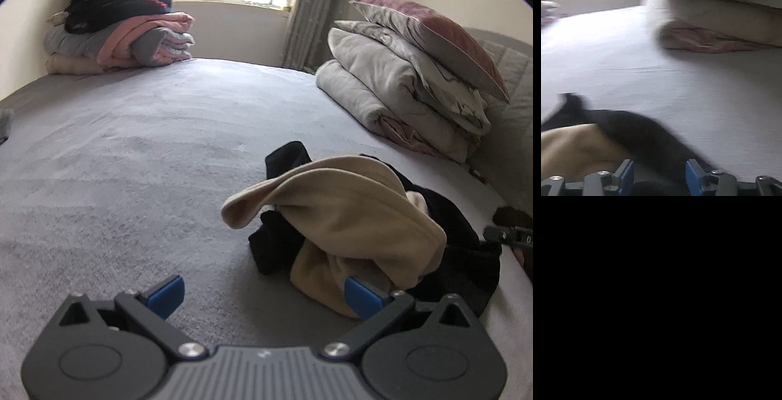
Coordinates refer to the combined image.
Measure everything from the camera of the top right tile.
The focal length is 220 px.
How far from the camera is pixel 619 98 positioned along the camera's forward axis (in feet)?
1.293

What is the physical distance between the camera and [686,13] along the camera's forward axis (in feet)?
1.721

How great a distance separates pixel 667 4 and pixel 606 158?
43.2 centimetres

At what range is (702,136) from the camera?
0.968 feet

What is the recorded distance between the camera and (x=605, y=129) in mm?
249

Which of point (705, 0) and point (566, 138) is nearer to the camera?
point (566, 138)

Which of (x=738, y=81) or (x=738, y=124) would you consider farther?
(x=738, y=81)

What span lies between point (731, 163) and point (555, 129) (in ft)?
0.708

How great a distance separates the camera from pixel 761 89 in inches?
15.35

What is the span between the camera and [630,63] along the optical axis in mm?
531

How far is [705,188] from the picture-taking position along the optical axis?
85 mm

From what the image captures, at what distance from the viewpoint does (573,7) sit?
2.102m

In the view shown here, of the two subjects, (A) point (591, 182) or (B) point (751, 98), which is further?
(B) point (751, 98)

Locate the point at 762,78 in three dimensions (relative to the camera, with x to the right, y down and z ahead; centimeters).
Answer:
(21.4, -4.3, 42.6)

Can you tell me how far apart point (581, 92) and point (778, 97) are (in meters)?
0.385

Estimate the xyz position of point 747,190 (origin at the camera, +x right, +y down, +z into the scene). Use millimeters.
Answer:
(37, 38, 81)

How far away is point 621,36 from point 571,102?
1.654 feet

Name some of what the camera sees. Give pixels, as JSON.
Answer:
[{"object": "black garment", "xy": [645, 135]}]
